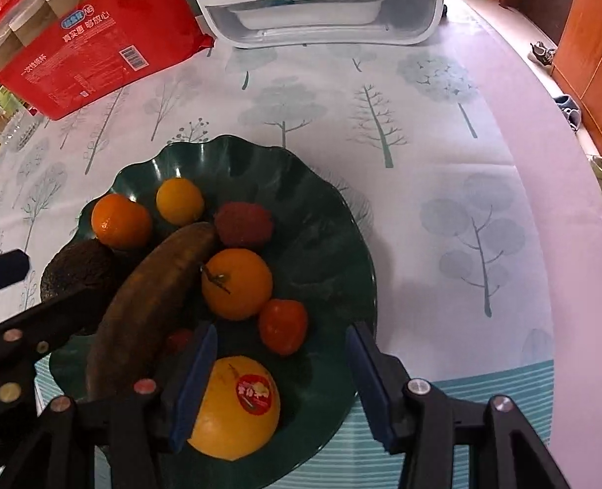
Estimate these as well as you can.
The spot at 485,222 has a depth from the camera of 0.179 metres.
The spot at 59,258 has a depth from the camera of 0.151 metres.
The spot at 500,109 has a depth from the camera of 0.214 metres.
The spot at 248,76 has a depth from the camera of 0.268 metres.
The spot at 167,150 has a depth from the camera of 0.207 metres.
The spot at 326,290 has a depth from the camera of 0.162 metres.
